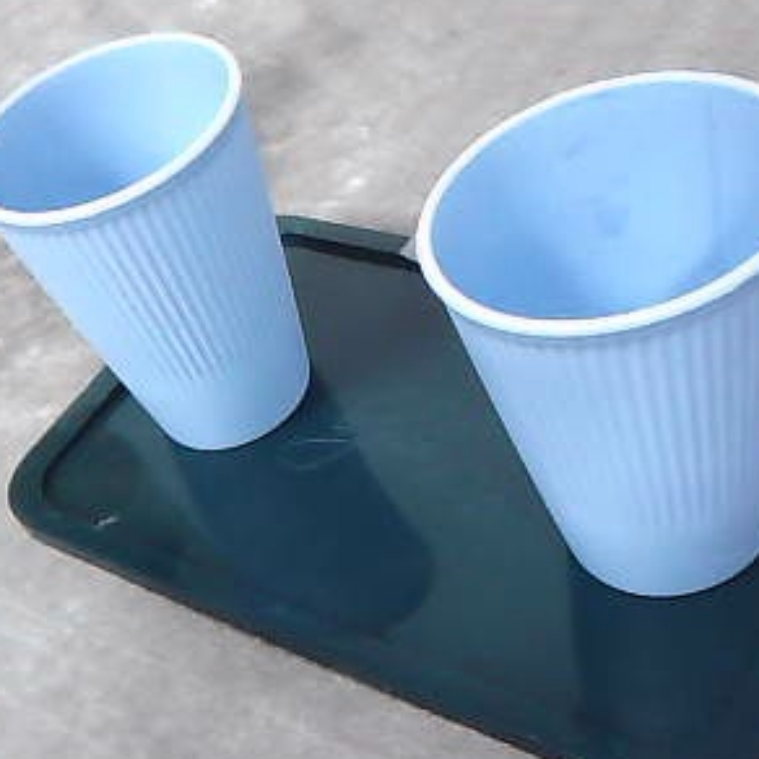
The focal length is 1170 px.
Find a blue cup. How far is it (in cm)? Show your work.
Position in the image: (201, 344)
Opposite edges: (83, 52), (174, 439)
Apparent size = √((174 − 83)² + (439 − 52)²) = 398 px
Real size ≈ 11.9 cm
Depth = focal length × real size / apparent size = 1170 × 11.9 / 398 = 35.0 cm
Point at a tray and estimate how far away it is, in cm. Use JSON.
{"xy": [380, 539], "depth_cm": 34.6}
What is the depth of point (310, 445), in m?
0.38
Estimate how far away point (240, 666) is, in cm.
33.8
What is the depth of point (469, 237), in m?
0.27
